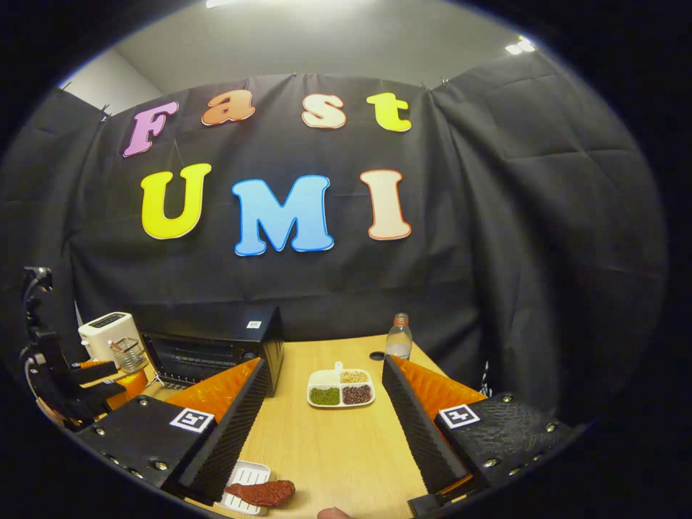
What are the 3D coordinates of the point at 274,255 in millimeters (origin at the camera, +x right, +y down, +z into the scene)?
(-227, -15, 712)

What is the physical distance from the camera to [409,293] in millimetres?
783

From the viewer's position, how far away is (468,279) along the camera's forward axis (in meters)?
0.819

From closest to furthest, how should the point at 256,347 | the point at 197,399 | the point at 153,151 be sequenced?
1. the point at 197,399
2. the point at 256,347
3. the point at 153,151

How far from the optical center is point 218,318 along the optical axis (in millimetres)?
457

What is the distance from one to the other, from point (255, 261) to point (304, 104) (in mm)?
733

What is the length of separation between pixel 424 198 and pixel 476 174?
251 mm

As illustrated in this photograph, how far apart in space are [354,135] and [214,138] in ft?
1.761

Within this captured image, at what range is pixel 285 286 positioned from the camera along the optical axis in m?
0.717

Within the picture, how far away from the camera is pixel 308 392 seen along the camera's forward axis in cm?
41.5

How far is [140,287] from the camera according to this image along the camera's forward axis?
625 millimetres

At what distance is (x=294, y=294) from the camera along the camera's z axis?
2.368 ft

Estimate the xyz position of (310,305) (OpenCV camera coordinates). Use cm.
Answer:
(-11.3, 17.1, 72.9)

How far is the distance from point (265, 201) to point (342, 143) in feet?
1.223

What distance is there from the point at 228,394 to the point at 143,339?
1.629 feet

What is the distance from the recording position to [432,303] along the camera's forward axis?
0.797m

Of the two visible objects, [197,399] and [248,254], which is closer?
[197,399]

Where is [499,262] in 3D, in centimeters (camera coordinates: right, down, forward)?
(53.7, 0.9, 68.1)

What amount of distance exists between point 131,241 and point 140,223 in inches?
3.61

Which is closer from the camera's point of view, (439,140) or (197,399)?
(197,399)

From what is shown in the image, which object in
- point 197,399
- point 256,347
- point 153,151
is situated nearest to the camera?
point 197,399

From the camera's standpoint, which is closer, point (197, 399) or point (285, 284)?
point (197, 399)

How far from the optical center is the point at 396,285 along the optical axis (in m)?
0.775
